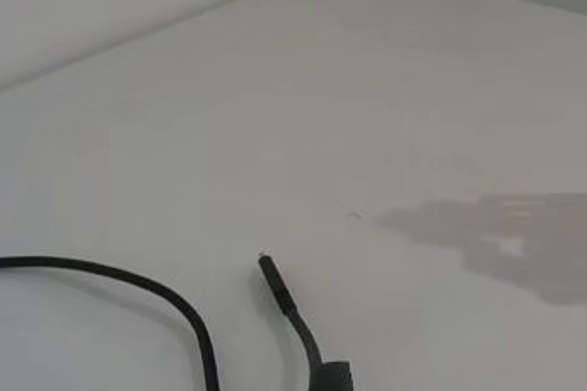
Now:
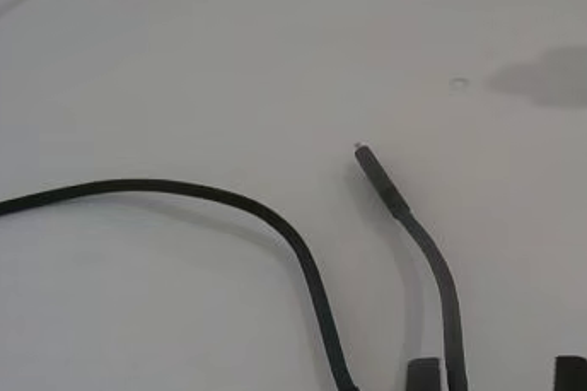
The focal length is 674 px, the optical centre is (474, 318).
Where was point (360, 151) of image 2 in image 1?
[263, 259]
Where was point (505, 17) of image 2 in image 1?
[399, 173]
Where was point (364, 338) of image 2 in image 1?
out of view
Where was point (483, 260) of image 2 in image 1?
[352, 354]
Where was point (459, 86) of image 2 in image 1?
[354, 219]
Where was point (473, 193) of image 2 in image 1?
[351, 302]
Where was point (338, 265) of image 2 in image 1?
[230, 346]
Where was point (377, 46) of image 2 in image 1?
[291, 181]
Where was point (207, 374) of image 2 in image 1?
out of view
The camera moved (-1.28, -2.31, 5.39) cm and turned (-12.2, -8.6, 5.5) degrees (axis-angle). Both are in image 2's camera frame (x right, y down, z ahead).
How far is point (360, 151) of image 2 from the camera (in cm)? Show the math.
In image 1: (263, 259)
Lens distortion: small
Without the rotation = (263, 259) rotated by (12.2, 8.6, -5.5) degrees = (353, 130)
Parallax in y = 130 - 151 = -21 px
Pixels from centre = 130 - 318 = -188 px
Depth = (focal length × move down - pixels from centre × move ahead) / parallax = (674 × (-2.31) - (-188) × 5.39) / (-21) = (-1556.94 - (-1013.32)) / (-21) = -543.62 / (-21) = 25.9 cm
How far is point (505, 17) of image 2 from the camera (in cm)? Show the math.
In image 1: (399, 173)
Lens distortion: small
Without the rotation = (399, 173) rotated by (12.2, 8.6, -5.5) degrees = (477, 18)
Parallax in x = 477 - 505 = -28 px
Pixels from centre = 477 - 474 = 3 px
Depth = (focal length × move right - pixels from centre × move ahead) / parallax = (674 × (-1.28) - 3 × 5.39) / (-28) = (-862.72 - 16.17) / (-28) = -878.89 / (-28) = 31.4 cm
